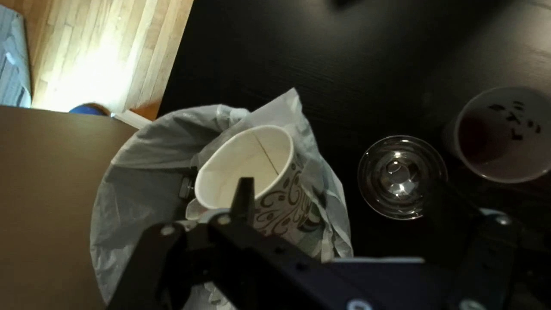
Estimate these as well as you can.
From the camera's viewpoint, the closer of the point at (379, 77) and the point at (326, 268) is the point at (326, 268).
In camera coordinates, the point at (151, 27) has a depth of 1.458 m.
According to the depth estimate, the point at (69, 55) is 1.587 m from the camera.
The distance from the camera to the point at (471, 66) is 0.468 m.
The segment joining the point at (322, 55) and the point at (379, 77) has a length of 0.102 m.
